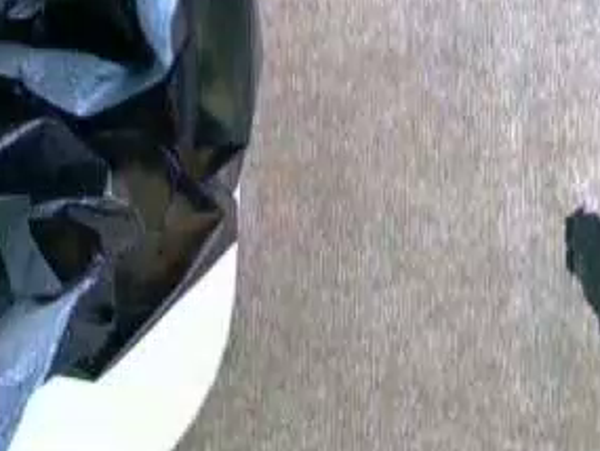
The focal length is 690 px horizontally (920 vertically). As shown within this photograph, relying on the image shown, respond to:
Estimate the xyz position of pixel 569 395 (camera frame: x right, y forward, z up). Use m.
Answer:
(0.148, 0.403, -0.070)

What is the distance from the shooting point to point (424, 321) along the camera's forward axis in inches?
16.24

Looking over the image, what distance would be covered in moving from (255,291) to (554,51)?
240 millimetres

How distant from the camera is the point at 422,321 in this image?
413 millimetres

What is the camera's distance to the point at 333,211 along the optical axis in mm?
436

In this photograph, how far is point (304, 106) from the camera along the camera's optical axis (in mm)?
463

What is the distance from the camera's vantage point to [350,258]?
42.5 cm

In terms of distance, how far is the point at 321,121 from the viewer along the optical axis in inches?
18.06

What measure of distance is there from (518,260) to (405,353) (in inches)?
3.29

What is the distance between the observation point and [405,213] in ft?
1.43

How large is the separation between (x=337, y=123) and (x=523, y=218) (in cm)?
12.2

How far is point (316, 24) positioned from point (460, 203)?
0.14 metres

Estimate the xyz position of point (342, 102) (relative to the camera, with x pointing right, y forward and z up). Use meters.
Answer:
(0.027, 0.465, 0.062)

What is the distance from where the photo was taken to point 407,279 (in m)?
0.42

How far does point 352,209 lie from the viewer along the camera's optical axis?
436 mm

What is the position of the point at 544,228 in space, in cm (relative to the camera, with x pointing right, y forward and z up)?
(14.6, 43.8, -0.1)
